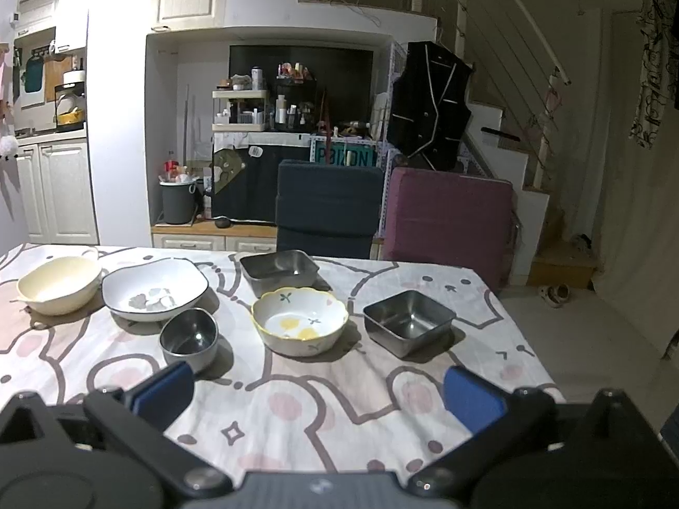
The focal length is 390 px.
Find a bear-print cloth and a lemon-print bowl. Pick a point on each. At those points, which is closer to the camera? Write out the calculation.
Bear-print cloth: at (352, 407), depth ≈ 46.9 cm
Lemon-print bowl: at (298, 322), depth ≈ 62.1 cm
Comparison: 46.9 < 62.1
Answer: bear-print cloth
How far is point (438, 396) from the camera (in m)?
0.492
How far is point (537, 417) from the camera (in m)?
0.071
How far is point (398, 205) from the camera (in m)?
2.001
